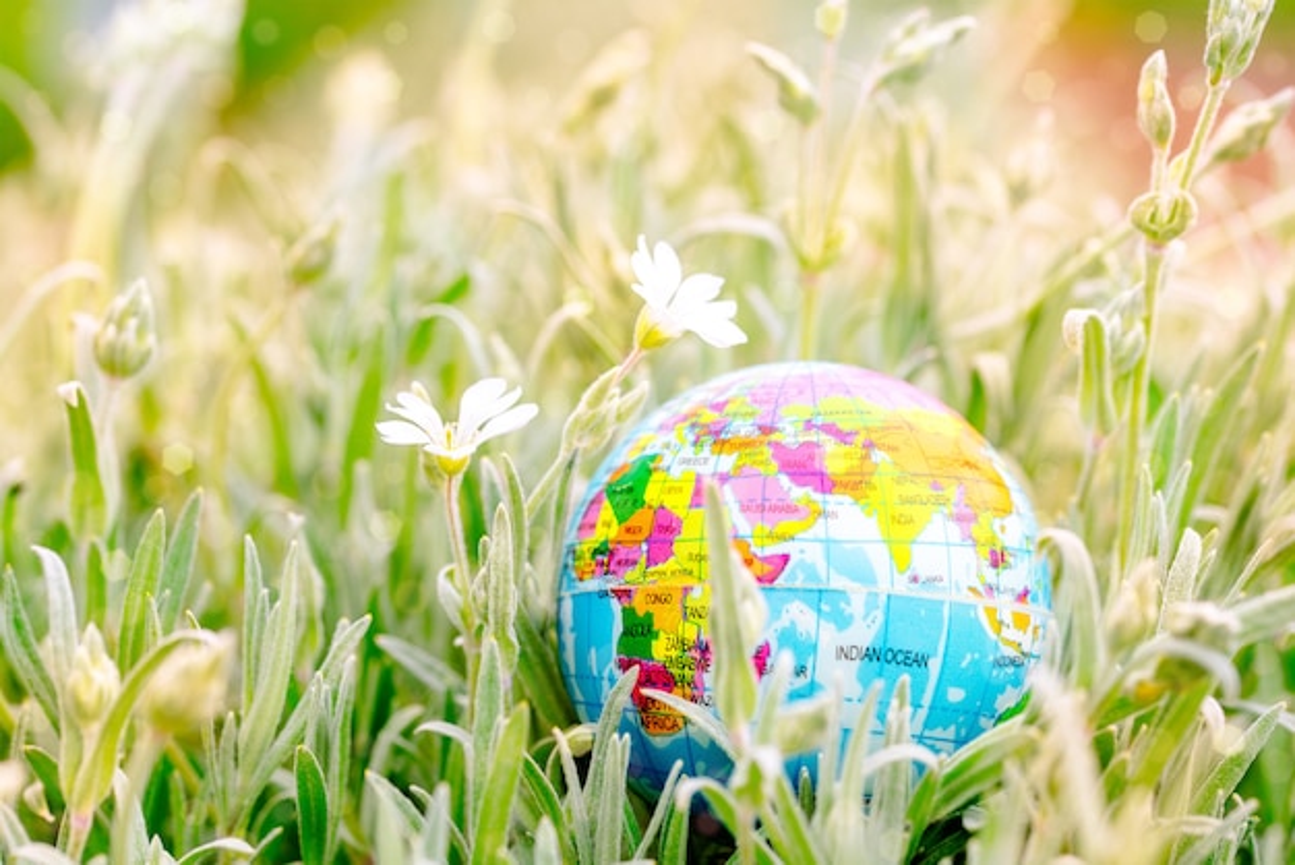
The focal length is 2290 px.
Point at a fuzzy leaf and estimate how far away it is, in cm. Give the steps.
Position in the image: (141, 592)
Endpoints: (127, 669), (158, 510)
Size in pixels = sqrt((158 - 127)^2 + (669 - 510)^2) = 162 px
Real size: about 2.2 cm
Distance from the camera = focal length * real size / size in pixels = 2290 * 2.2 / 162 = 31.1 cm
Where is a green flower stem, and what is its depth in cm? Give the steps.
Position in the image: (1149, 315)
Endpoints: (1120, 563), (1215, 83)
Size in pixels = sqrt((1215 - 1120)^2 + (563 - 83)^2) = 489 px
Real size: about 6.5 cm
Distance from the camera = focal length * real size / size in pixels = 2290 * 6.5 / 489 = 30.4 cm
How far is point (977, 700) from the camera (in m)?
0.292
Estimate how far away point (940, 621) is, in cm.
28.8
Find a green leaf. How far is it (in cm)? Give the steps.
Position in the image: (272, 673)
Endpoints: (245, 791), (294, 545)
Size in pixels = sqrt((294 - 245)^2 + (791 - 545)^2) = 251 px
Real size: about 3.2 cm
Distance from the camera = focal length * real size / size in pixels = 2290 * 3.2 / 251 = 29.2 cm
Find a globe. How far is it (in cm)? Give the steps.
Position in the image: (816, 549)
Endpoints: (563, 570), (1035, 549)
Size in pixels = sqrt((1035 - 563)^2 + (570 - 549)^2) = 472 px
Real size: about 6.1 cm
Distance from the camera = focal length * real size / size in pixels = 2290 * 6.1 / 472 = 29.6 cm
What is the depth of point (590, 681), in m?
0.302
